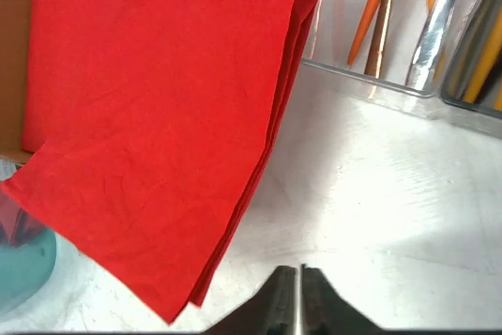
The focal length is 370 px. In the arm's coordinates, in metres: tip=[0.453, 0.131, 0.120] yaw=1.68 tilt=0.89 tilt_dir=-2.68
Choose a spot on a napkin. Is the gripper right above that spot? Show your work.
Napkin: at (157, 97)
Where the gripper would land: (358, 243)
Offset right in the picture ≈ -0.117 m
Offset up in the picture ≈ 0.095 m
Picture right, in the arm's axes = (cos(yaw), sin(yaw)) = (cos(1.68), sin(1.68)) = (-0.109, 0.994)
Picture up, in the arm's axes = (-sin(yaw), cos(yaw)) = (-0.994, -0.109)
Move = offset right × picture right + offset up × picture up = -0.117 × (-0.109, 0.994) + 0.095 × (-0.994, -0.109) = (-0.082, -0.127) m
New position = tip + move = (0.453, 0.131) + (-0.082, -0.127) = (0.371, 0.004) m
Length of the move = √((-0.082)² + (-0.127)²) = 0.151 m
Lined up (within 0.02 m)? 0.151 ≥ 0.02, so no
